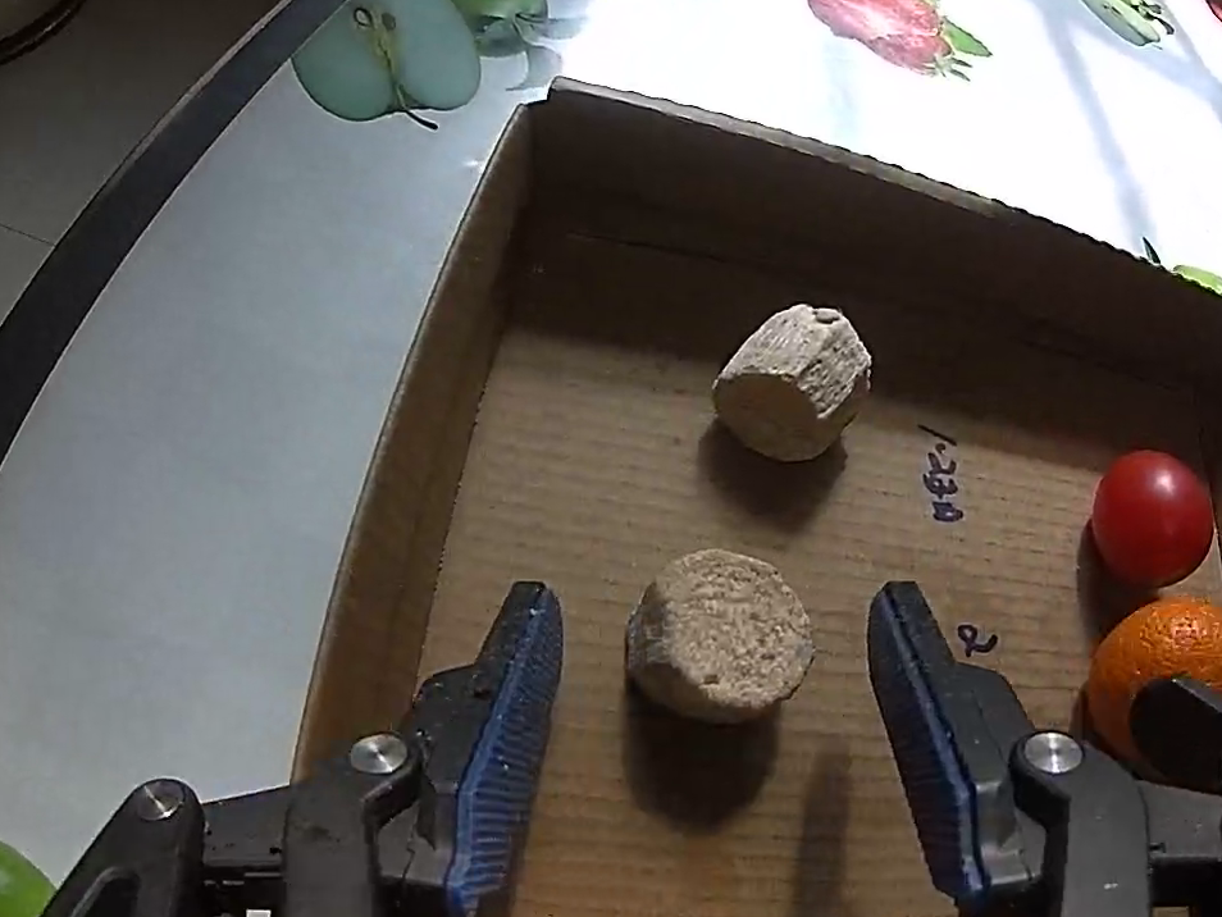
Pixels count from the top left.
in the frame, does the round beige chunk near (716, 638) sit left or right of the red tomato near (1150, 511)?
left
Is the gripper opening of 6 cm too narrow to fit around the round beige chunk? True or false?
False.
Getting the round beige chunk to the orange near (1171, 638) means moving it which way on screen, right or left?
right
